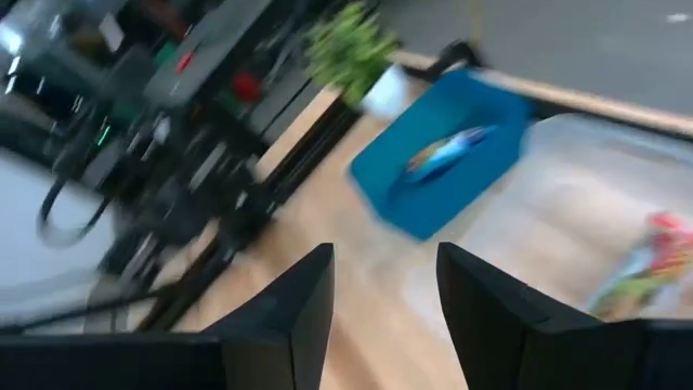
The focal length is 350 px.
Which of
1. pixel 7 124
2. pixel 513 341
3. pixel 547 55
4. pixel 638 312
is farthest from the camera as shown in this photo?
pixel 7 124

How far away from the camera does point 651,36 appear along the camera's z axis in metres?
1.214

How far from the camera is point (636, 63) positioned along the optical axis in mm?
1200

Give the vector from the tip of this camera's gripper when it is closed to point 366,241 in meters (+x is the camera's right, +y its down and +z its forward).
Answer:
(0.011, 0.038, 0.338)

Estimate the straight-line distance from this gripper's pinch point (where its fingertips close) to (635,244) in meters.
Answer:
0.264

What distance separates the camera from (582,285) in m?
0.279

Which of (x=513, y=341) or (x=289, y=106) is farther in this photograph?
(x=289, y=106)

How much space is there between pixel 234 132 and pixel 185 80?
7.15 inches

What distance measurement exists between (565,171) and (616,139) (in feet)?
0.162

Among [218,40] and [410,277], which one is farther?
[218,40]

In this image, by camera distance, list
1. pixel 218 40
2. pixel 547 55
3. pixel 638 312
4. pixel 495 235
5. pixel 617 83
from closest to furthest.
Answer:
1. pixel 638 312
2. pixel 495 235
3. pixel 218 40
4. pixel 617 83
5. pixel 547 55

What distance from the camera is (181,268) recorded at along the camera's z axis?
0.669 metres

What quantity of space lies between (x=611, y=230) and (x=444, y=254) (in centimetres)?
26.7

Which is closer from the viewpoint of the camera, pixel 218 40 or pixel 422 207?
pixel 422 207

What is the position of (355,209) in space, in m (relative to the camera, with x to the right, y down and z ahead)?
(0.008, 0.018, 0.490)

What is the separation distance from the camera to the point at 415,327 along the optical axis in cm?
34.9

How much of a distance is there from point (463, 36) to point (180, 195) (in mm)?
1865

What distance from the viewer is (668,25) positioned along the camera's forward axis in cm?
119.6

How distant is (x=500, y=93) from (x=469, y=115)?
0.268 feet

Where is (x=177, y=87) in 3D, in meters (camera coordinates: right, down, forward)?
(-0.463, -0.293, 0.937)

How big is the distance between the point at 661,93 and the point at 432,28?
1.269m

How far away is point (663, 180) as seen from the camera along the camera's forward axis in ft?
0.921

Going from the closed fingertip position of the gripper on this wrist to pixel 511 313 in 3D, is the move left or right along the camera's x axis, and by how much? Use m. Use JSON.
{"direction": "right", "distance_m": 0.019}

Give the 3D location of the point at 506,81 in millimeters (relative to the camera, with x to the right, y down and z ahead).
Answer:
(195, -143, 438)

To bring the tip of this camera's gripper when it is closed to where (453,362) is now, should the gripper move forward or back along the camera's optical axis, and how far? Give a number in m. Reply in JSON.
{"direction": "forward", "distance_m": 0.201}

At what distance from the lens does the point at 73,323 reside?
545 millimetres

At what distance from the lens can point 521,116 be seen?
1.087ft
